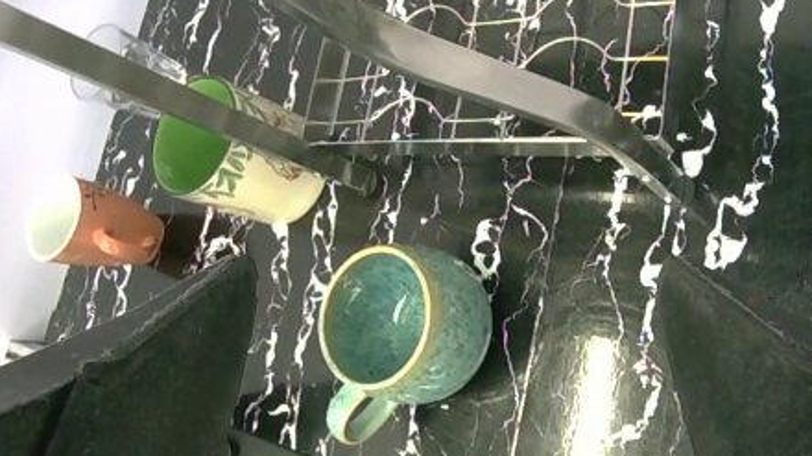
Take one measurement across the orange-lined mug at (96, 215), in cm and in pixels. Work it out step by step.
Real size ≈ 7.5 cm
Opposite edges: (92, 265), (99, 184)
Apparent size = √((99 - 92)² + (265 - 184)²) = 81 px
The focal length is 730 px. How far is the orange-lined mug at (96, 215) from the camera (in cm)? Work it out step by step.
Distance = focal length × real size / apparent size = 730 × 7.5 / 81 = 67.6 cm
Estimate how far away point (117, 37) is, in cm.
88.4
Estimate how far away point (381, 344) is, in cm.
53.6
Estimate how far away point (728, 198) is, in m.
0.453
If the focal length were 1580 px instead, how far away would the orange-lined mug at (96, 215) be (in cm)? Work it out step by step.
Distance = focal length × real size / apparent size = 1580 × 7.5 / 81 = 146.3 cm
